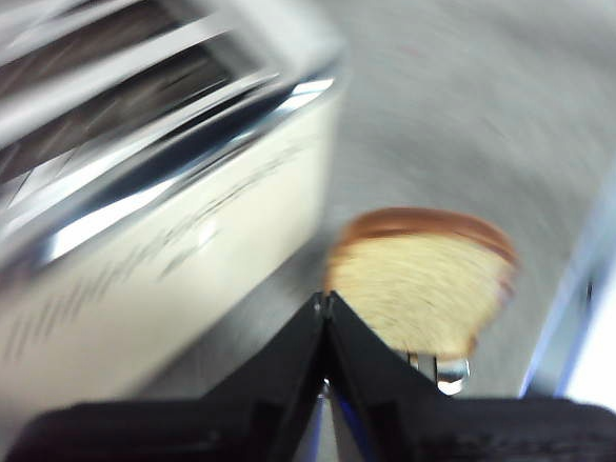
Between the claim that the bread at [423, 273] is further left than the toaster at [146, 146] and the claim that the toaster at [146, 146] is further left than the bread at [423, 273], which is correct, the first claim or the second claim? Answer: the second claim
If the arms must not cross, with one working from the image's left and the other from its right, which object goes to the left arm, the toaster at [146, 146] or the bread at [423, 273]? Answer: the toaster
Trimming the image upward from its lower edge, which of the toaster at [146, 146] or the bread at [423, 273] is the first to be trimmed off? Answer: the bread
